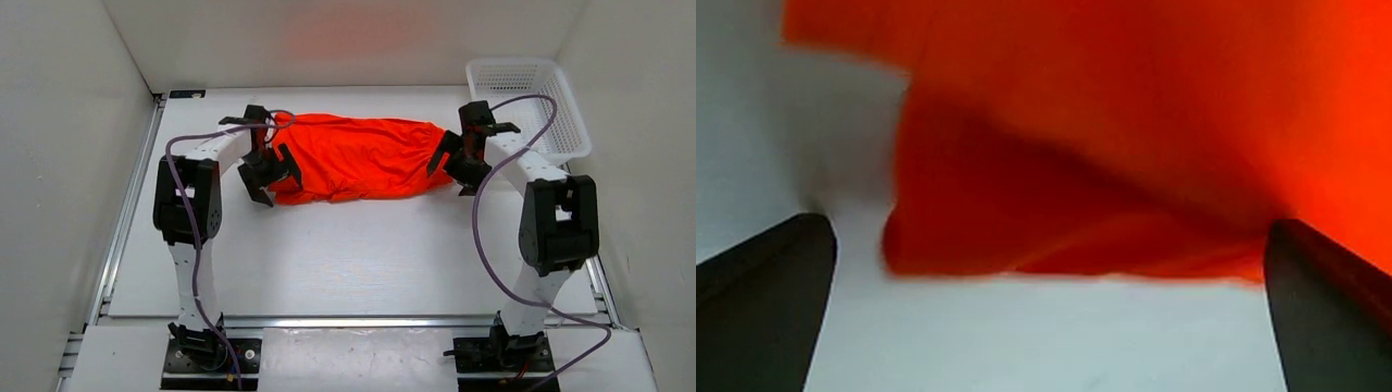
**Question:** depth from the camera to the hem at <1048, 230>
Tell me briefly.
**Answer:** 150 millimeters.

